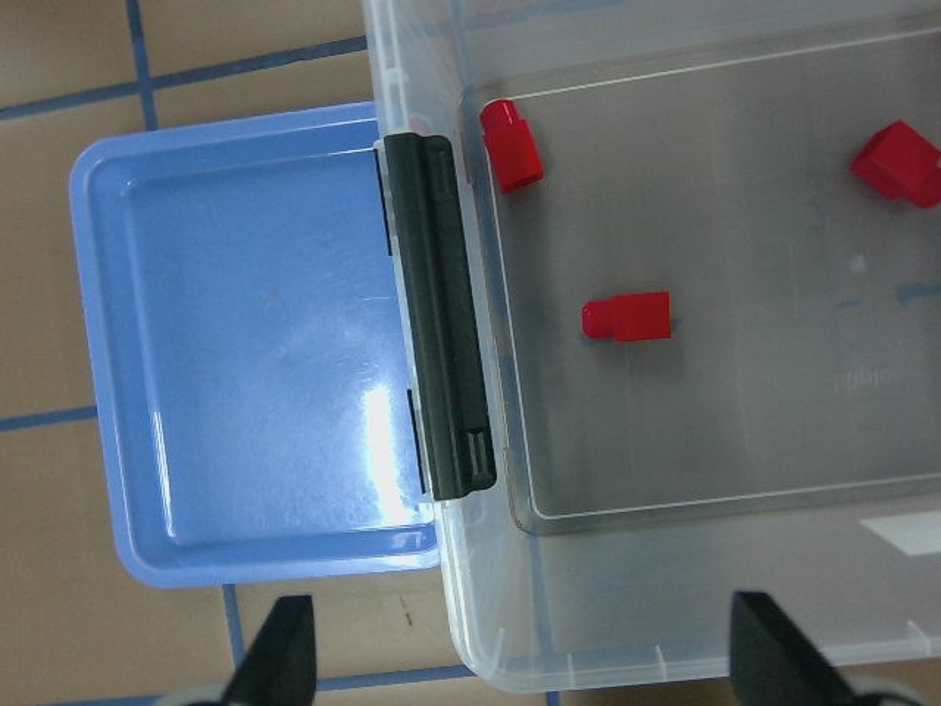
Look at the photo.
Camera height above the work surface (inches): 19.8
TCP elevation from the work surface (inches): 13.5
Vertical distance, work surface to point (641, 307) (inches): 1.6
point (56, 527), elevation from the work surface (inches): 0.0
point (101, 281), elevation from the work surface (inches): 0.9
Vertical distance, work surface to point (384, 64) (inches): 6.5
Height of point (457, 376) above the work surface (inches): 6.7
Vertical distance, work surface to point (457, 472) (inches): 6.9
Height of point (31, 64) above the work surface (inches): 0.0
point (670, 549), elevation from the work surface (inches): 1.3
